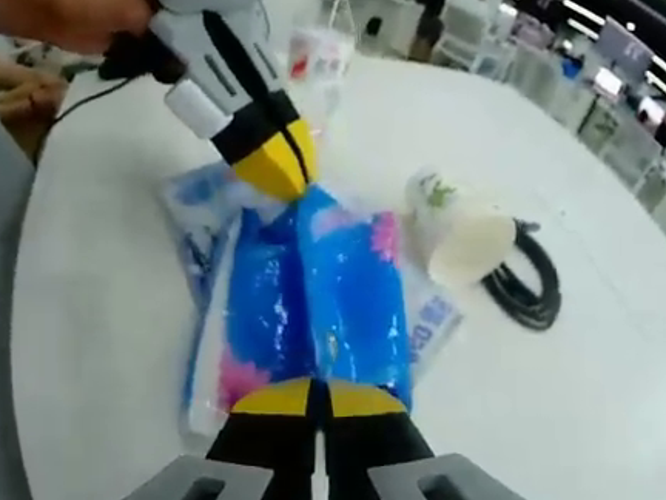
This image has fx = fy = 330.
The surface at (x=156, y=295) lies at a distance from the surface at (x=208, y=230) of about 5.8 centimetres.
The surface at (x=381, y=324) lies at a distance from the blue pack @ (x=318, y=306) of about 3.4 centimetres.
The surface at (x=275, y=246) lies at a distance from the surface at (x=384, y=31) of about 499.4 centimetres.
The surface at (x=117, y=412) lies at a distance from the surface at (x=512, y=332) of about 27.3 centimetres.
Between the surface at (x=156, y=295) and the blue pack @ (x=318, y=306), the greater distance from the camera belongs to the surface at (x=156, y=295).
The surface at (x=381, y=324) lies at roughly 16.0 centimetres from the camera.
